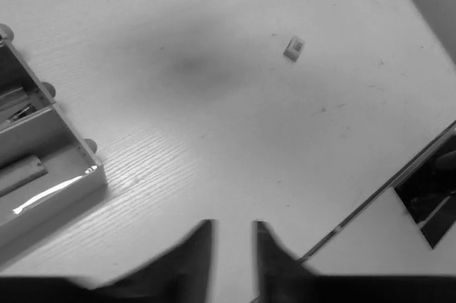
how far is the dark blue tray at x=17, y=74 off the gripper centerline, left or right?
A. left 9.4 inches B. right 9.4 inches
A.

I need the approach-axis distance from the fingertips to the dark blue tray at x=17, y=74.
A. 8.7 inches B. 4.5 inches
A.

